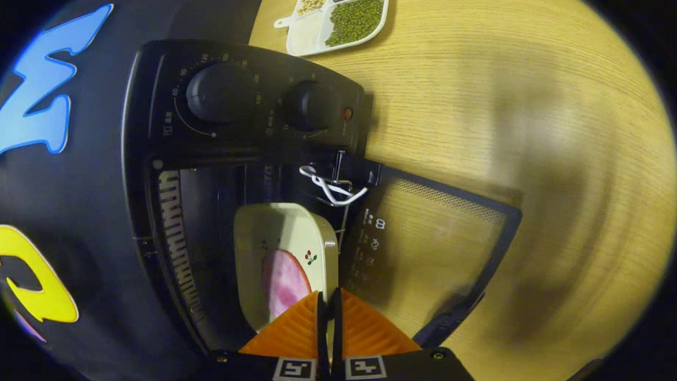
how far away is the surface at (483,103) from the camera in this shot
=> roughly 131 mm
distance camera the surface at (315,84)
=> roughly 134 mm
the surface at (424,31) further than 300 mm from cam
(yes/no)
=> no
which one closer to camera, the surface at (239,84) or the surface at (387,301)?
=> the surface at (239,84)
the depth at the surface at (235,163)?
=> roughly 123 mm
